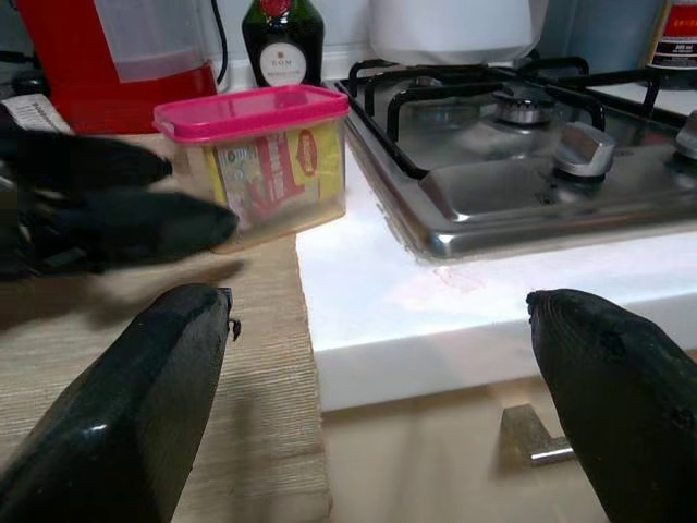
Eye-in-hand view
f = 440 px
Input: Between the surface at (603,252) and the surface at (480,38), which is nearer the lens?
Output: The surface at (603,252).
Input: Work out which of the tub near (257,158) and the surface at (386,75) is closer to the camera.
Output: The tub near (257,158).
Input: Tell me whether the surface at (433,233) is closer to the camera than the surface at (473,166).
Output: Yes.
Input: Give me the depth of the surface at (429,295). No need to be exact.
Output: Approx. 7 inches.
Input: I'm checking: the surface at (224,235) further than 4 inches from the camera?
Output: Yes.
